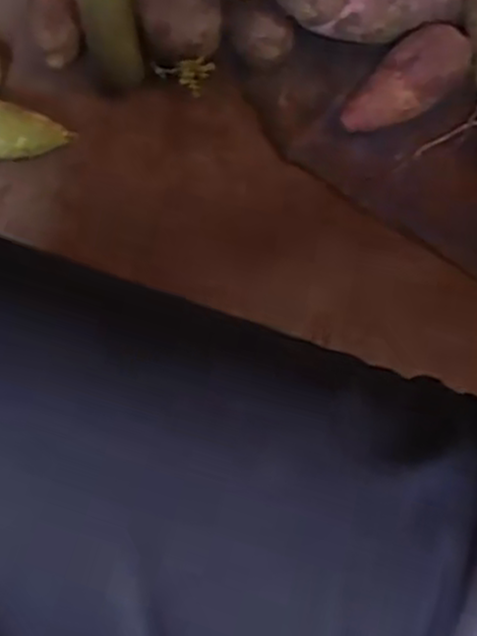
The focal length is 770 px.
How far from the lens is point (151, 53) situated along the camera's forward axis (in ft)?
2.451

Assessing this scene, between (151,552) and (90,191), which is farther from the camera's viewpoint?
(90,191)

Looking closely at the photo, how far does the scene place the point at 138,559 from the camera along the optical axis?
0.218m

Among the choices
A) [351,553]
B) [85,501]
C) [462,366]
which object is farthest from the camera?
[462,366]

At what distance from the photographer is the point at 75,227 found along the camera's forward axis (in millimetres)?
722

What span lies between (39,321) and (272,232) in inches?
20.71

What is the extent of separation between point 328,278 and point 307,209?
73 millimetres

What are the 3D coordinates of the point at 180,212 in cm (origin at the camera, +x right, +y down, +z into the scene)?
(-5.6, -10.1, 72.7)

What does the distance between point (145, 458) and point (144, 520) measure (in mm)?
17

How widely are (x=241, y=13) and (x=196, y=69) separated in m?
0.070

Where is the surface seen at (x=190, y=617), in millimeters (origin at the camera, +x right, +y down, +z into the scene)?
(-14, 87, 230)

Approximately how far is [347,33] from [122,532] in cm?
68.5

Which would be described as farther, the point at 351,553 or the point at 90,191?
the point at 90,191

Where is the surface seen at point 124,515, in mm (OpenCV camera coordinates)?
(-31, 54, 213)

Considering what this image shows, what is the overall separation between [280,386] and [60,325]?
0.256 ft

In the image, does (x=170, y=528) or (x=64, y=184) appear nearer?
(x=170, y=528)

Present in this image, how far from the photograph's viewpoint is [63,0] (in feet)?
2.392

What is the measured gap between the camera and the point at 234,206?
73.2 centimetres

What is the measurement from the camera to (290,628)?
248 millimetres

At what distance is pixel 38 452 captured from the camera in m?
0.203

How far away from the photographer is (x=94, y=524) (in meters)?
0.209

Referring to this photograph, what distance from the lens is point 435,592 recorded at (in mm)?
267

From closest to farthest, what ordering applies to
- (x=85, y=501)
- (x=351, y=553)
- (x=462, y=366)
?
(x=85, y=501)
(x=351, y=553)
(x=462, y=366)
